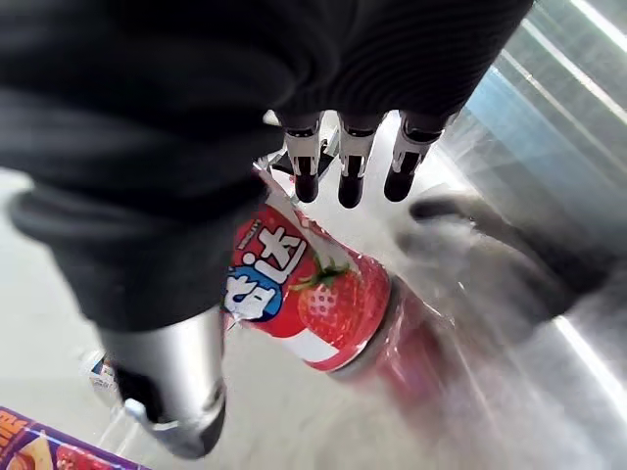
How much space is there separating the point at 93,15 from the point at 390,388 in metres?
0.20

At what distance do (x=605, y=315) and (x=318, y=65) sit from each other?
0.662ft

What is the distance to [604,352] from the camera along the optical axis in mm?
152

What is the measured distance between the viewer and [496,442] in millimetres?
152

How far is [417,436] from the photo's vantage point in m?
0.17

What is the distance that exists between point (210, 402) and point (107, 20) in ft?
0.28

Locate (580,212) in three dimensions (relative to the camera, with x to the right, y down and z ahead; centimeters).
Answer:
(16.3, -2.0, 17.5)

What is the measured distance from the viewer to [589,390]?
0.15 m

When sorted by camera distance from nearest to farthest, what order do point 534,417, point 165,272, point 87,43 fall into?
point 87,43
point 165,272
point 534,417

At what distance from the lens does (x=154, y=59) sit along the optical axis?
0.139 ft

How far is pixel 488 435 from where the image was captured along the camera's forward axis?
0.508ft

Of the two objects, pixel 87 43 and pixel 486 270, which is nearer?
pixel 87 43

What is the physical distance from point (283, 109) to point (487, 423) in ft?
0.61

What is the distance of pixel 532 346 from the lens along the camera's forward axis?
0.17 meters

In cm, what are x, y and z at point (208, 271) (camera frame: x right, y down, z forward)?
(-2.2, 0.6, 6.6)

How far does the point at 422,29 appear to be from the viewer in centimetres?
6.2

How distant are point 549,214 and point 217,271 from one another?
0.22 meters

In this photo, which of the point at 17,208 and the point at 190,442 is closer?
the point at 17,208

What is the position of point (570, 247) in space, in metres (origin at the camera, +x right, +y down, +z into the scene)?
(0.160, 0.001, 0.179)

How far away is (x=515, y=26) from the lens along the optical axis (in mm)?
68

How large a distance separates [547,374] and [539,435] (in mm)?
32

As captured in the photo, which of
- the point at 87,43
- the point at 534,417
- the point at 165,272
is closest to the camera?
the point at 87,43

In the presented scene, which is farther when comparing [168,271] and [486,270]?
[486,270]
